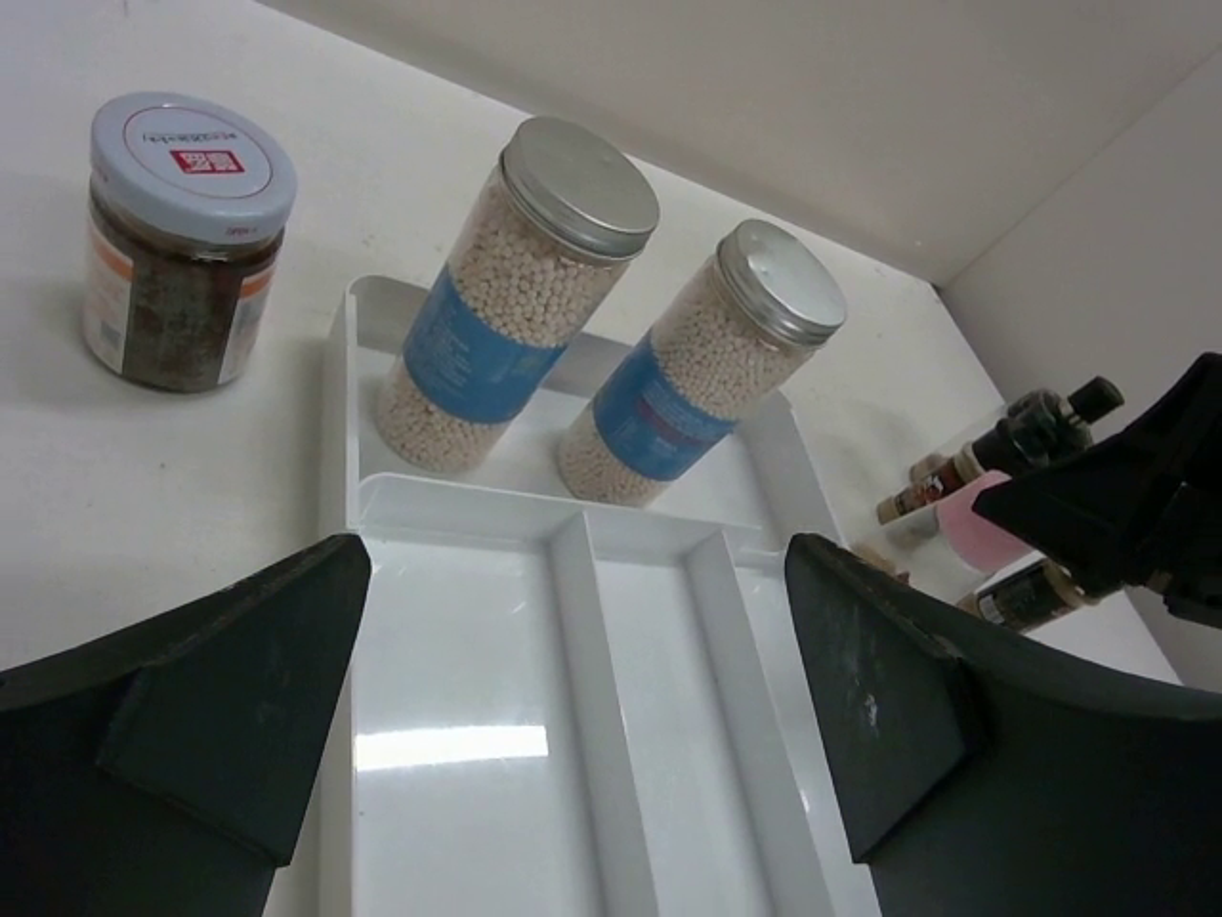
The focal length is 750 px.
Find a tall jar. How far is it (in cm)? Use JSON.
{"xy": [760, 306], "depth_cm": 28.0}
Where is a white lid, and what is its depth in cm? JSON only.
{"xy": [184, 163], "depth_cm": 23.8}
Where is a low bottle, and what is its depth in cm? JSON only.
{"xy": [1041, 428], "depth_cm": 49.4}
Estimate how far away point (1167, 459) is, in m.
0.287
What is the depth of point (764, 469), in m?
0.461
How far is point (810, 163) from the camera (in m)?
0.729
